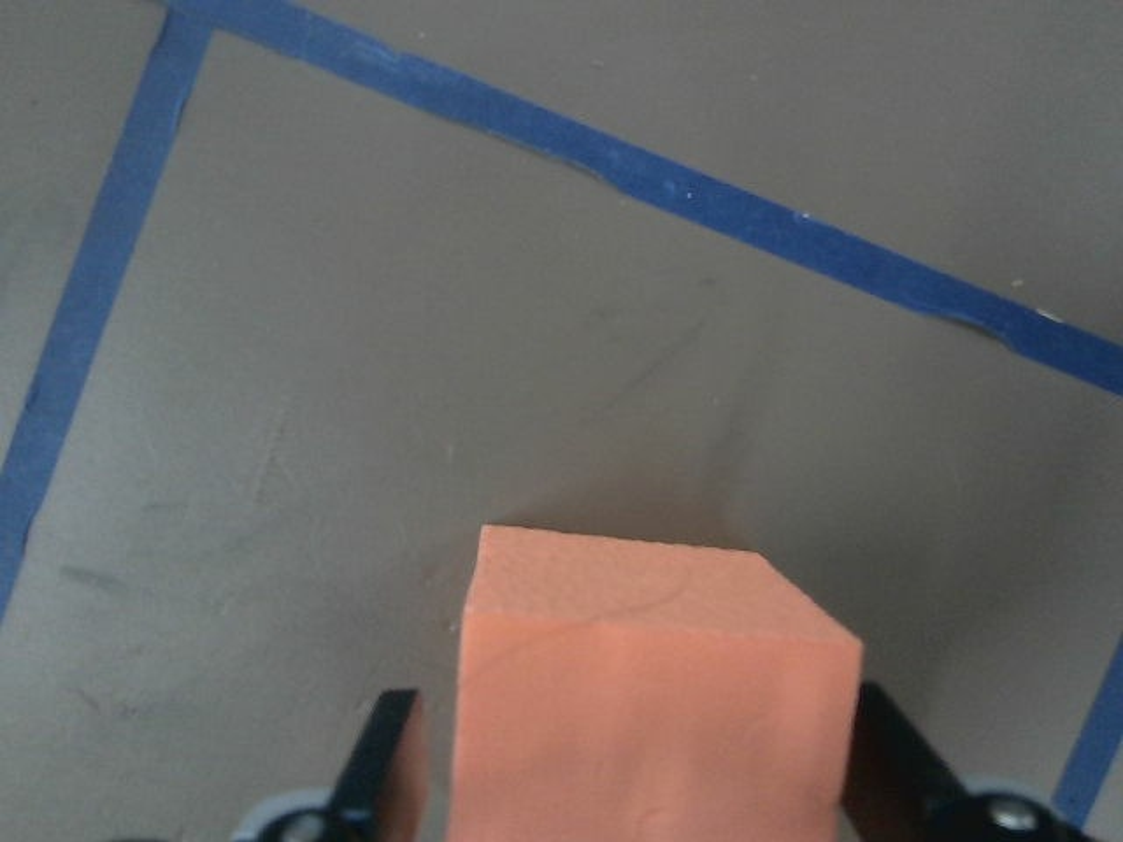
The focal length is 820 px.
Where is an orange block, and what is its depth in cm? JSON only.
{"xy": [657, 692], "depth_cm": 11.6}
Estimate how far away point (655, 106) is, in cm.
16.6
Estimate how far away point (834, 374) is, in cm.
17.2
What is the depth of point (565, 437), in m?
0.17
